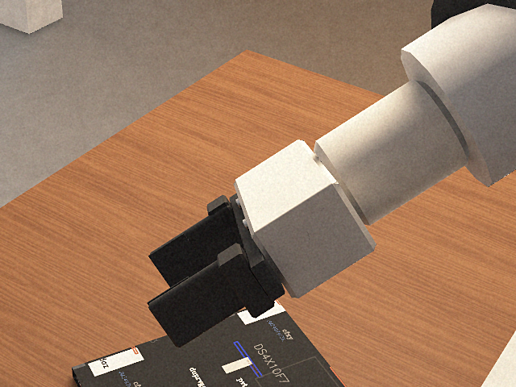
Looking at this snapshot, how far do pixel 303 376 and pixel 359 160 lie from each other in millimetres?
468

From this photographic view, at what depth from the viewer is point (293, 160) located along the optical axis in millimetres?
414

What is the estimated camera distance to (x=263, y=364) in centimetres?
82.9

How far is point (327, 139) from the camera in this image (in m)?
0.392

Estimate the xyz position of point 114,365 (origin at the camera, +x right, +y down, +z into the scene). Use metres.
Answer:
(-0.123, 0.147, 0.822)

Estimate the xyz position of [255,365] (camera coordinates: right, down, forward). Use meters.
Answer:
(-0.002, 0.148, 0.827)

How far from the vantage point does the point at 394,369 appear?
2.771ft

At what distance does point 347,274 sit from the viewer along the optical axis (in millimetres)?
948

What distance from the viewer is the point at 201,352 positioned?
0.837 metres

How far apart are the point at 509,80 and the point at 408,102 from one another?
0.041 m

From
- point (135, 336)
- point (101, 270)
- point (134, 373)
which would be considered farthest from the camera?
point (101, 270)

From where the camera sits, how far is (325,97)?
1.232 metres

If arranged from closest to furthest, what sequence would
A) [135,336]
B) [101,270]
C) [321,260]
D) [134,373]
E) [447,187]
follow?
1. [321,260]
2. [134,373]
3. [135,336]
4. [101,270]
5. [447,187]

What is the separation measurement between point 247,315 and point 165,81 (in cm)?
191.3

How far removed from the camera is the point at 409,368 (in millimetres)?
847

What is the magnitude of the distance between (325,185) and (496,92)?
75 millimetres

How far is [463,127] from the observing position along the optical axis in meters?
0.373

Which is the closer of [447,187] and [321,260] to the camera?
[321,260]

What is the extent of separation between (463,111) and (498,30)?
0.035 meters

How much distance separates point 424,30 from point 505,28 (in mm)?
2751

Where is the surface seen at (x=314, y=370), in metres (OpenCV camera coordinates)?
(0.048, 0.151, 0.824)

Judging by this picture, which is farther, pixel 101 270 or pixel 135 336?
pixel 101 270
